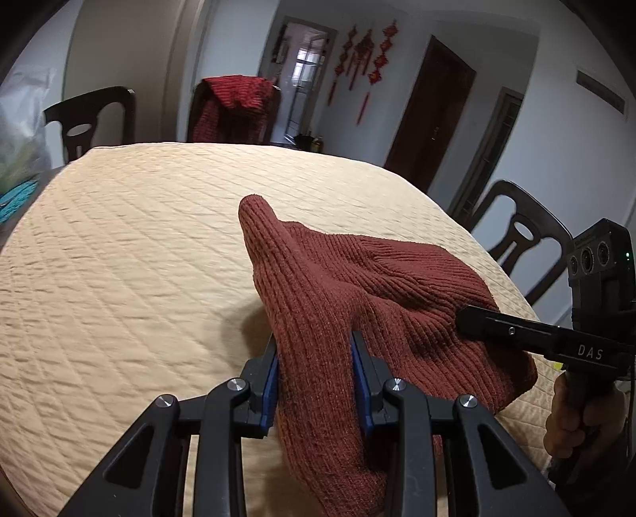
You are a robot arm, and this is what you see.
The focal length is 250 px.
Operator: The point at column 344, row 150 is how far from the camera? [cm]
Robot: 262.0 cm
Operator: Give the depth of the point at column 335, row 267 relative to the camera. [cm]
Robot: 16.4 cm
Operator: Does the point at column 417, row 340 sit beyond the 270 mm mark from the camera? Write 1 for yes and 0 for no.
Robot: 0
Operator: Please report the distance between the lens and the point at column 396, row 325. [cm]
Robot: 13.2 cm
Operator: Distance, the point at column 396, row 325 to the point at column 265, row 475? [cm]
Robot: 12.3 cm
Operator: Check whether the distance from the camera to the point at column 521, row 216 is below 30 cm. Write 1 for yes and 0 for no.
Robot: 0
